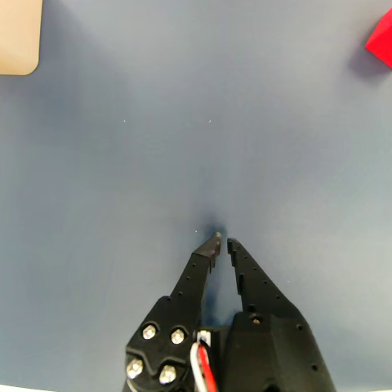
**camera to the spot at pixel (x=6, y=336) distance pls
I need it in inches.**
~6.8 in

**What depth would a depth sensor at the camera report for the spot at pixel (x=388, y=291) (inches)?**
~5.8 in

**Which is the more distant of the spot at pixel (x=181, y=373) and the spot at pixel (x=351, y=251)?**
the spot at pixel (x=351, y=251)

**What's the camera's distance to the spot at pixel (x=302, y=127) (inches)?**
~5.9 in

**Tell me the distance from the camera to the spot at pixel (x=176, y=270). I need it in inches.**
~6.3 in

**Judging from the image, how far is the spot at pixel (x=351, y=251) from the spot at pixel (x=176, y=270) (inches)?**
~5.5 in

